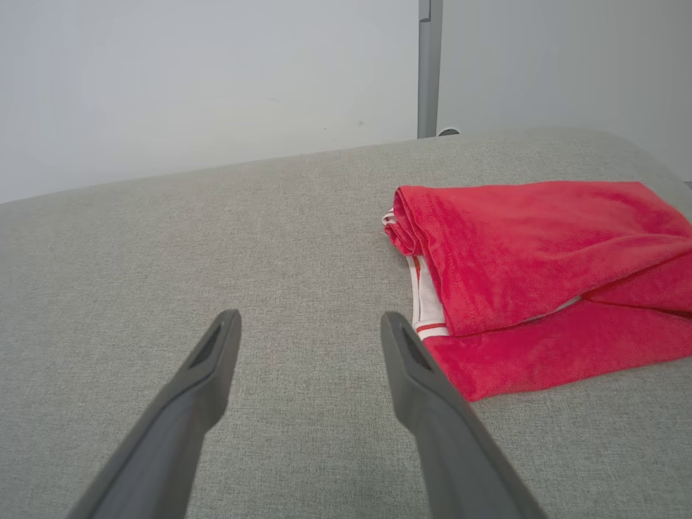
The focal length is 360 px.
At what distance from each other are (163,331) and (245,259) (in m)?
0.091

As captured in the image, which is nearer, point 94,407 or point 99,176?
point 94,407

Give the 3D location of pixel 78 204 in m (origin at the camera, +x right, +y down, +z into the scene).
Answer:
(-0.370, -0.077, 0.450)

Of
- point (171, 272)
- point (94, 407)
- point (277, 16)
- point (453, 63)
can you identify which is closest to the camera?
point (94, 407)

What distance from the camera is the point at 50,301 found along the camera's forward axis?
12.02 inches

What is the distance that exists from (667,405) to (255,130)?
0.658 meters

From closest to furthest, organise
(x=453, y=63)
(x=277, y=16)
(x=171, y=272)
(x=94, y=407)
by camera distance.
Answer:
1. (x=94, y=407)
2. (x=171, y=272)
3. (x=277, y=16)
4. (x=453, y=63)

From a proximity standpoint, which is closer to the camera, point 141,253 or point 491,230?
point 491,230

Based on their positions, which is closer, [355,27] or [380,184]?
[380,184]

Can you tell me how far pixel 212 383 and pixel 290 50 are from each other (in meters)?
0.622

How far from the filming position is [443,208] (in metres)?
0.269

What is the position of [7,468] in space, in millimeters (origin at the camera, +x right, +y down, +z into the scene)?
(-233, 146, 211)

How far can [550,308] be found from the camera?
0.700 feet

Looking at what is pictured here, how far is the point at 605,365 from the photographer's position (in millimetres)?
217

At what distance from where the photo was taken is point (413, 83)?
0.612 meters

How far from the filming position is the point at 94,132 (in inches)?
25.59

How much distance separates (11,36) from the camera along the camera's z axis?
0.529 metres

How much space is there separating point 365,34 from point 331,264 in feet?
1.460

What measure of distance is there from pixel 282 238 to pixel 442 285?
156mm

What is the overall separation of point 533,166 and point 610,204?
0.127 metres

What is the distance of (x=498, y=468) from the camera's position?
62mm

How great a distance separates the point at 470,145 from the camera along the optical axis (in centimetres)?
43.5

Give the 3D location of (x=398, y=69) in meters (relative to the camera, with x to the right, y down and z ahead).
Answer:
(0.087, -0.315, 0.597)
